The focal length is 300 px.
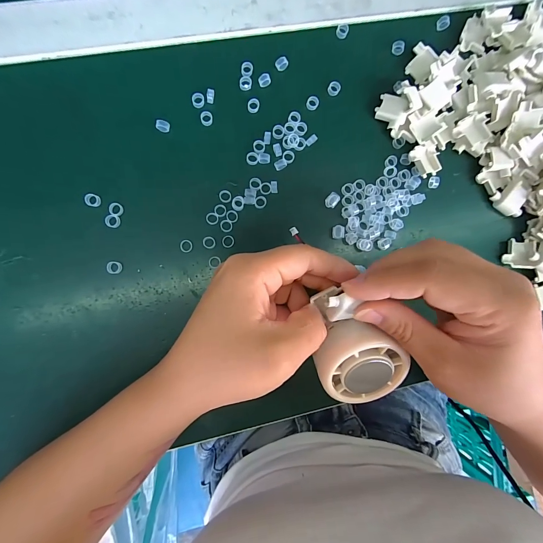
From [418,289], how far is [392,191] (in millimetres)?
130

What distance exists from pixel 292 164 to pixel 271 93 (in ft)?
0.185

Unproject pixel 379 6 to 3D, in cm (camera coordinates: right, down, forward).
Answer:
(8.8, -21.5, 24.2)

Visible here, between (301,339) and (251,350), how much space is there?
2.5 centimetres

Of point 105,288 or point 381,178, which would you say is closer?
point 105,288

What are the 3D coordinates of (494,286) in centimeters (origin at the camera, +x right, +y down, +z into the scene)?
(10.0, 0.7, 13.3)

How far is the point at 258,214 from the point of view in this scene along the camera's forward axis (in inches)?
9.16

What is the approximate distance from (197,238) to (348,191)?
0.125 meters

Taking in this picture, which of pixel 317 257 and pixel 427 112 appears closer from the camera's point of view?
pixel 317 257

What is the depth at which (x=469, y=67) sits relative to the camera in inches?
9.76

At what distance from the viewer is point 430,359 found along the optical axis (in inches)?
6.12

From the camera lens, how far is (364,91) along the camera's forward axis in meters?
0.239

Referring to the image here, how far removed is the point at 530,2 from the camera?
254 millimetres

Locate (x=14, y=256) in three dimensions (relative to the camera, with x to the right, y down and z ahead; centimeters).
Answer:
(-18.3, -1.1, 21.2)

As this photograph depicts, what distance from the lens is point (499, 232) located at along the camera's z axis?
10.28 inches

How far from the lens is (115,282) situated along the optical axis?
0.717ft

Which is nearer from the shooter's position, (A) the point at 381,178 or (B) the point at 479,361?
(B) the point at 479,361

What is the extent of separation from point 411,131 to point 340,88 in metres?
0.066

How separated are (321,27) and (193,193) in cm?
16.8

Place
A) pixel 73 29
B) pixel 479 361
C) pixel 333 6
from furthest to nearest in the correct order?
pixel 333 6, pixel 73 29, pixel 479 361

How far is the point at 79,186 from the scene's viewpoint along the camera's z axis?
21.3cm

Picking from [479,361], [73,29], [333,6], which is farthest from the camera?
[333,6]

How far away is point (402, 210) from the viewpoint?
0.245m
